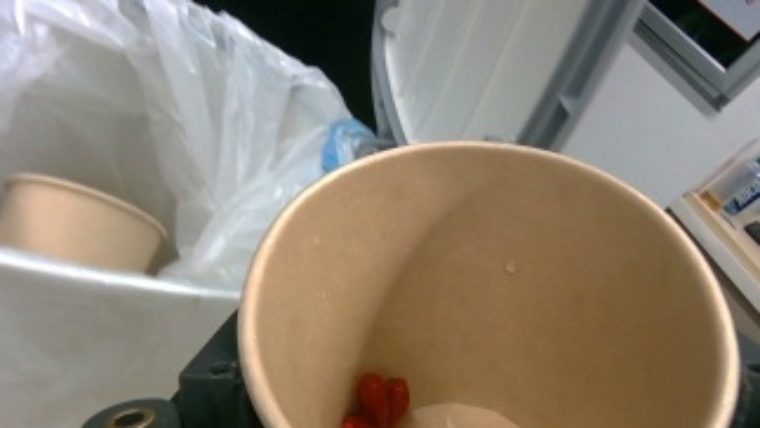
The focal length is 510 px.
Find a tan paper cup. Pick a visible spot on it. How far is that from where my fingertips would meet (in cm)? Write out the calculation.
Where the fingertips would meet: pixel (460, 311), depth ≈ 11.2 cm
Tan paper cup: pixel (471, 269), depth ≈ 12.2 cm
Forward = object depth − fingertip depth = 12.2 − 11.2 = 1.0 cm
Right of the fingertips ≈ 0.3 cm
Down from the fingertips ≈ -1.0 cm
Distance = √(forward² + right² + down²) = √(1.0² + 0.3² + (-1.0)²) = 1.4 cm
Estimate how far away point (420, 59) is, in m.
0.252
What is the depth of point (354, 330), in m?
0.120
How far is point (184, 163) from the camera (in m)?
0.294
